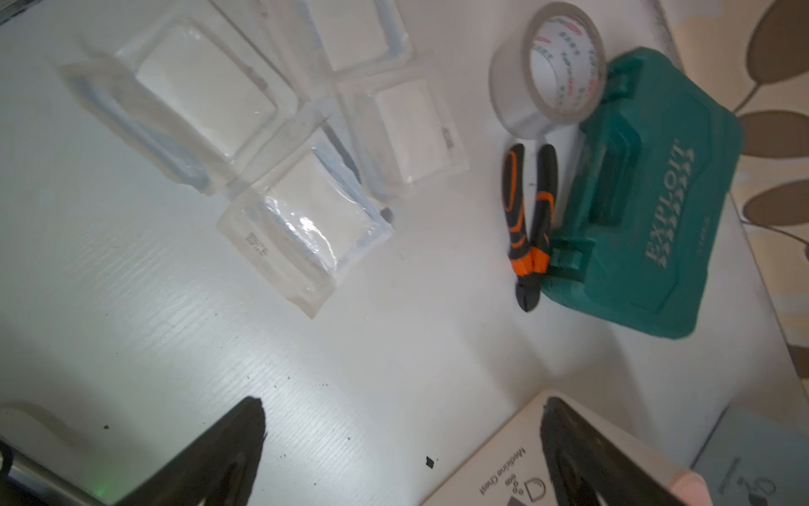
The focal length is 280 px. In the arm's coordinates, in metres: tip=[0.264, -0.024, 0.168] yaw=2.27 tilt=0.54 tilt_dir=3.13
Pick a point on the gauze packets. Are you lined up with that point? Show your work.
Gauze packets: at (315, 215)
Going straight down, the gripper lands at: (336, 302)
Gap right in the picture ≈ -0.015 m
Gap up in the picture ≈ 0.070 m
Picture right, in the arm's axes = (cos(yaw), sin(yaw)) = (cos(2.27), sin(2.27)) = (-0.644, 0.765)
Picture up, in the arm's axes = (-sin(yaw), cos(yaw)) = (-0.765, -0.644)
Move = gap right × picture right + gap up × picture up = -0.015 × (-0.644, 0.765) + 0.070 × (-0.765, -0.644) = (-0.044, -0.057) m
Target = tip + move = (0.264, -0.024) + (-0.044, -0.057) = (0.220, -0.081) m
Length of the move = √((-0.044)² + (-0.057)²) = 0.072 m
Lined up (within 0.02 m)? 0.072 ≥ 0.02, so no
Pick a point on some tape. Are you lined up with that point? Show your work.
Tape: at (550, 65)
Going straight down, the gripper lands at: (336, 302)
Gap right in the picture ≈ 0.220 m
Gap up in the picture ≈ 0.216 m
Picture right, in the arm's axes = (cos(yaw), sin(yaw)) = (cos(2.27), sin(2.27)) = (-0.644, 0.765)
Picture up, in the arm's axes = (-sin(yaw), cos(yaw)) = (-0.765, -0.644)
Move = gap right × picture right + gap up × picture up = 0.220 × (-0.644, 0.765) + 0.216 × (-0.765, -0.644) = (-0.307, 0.029) m
Target = tip + move = (0.264, -0.024) + (-0.307, 0.029) = (-0.043, 0.005) m
Length of the move = √((-0.307)² + 0.029²) = 0.308 m
Lined up (within 0.02 m)? 0.308 ≥ 0.02, so no
